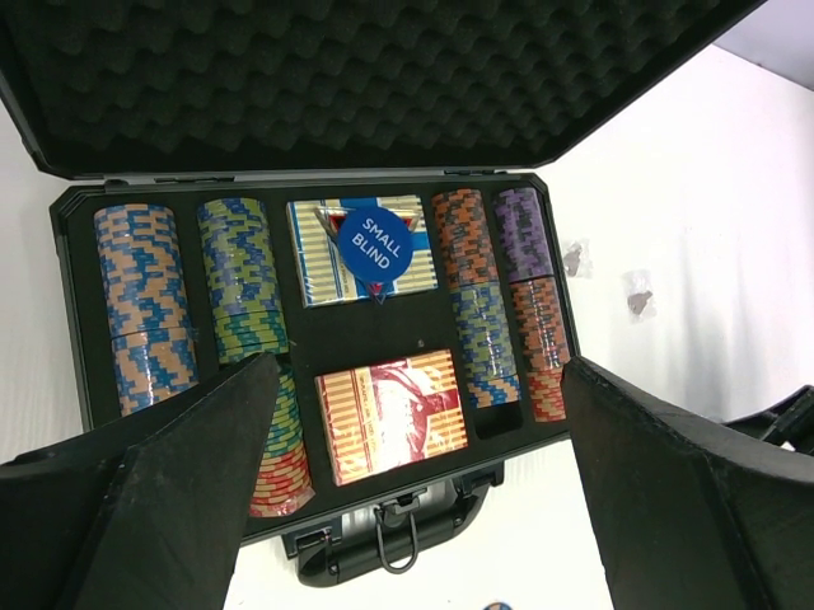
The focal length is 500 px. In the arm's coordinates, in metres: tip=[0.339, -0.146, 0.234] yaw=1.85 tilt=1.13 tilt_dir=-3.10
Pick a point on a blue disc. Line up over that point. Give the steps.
Blue disc: at (374, 238)
Spot straight below the gripper: (296, 388)
Gap right in the picture ~ 0.038 m
Gap up in the picture ~ 0.091 m
Picture right, in the arm's axes = (cos(yaw), sin(yaw)) = (cos(1.85), sin(1.85)) = (-0.276, 0.961)
Picture up, in the arm's axes = (-sin(yaw), cos(yaw)) = (-0.961, -0.276)
Move = gap right * picture right + gap up * picture up = 0.038 * (-0.276, 0.961) + 0.091 * (-0.961, -0.276) = (-0.098, 0.011) m
Goal = tip + move = (0.339, -0.146) + (-0.098, 0.011) = (0.241, -0.135) m
Distance to move = sqrt((-0.098)**2 + 0.011**2) = 0.099 m
Lined up to begin with (within 0.02 m)? 0.099 >= 0.02, so no
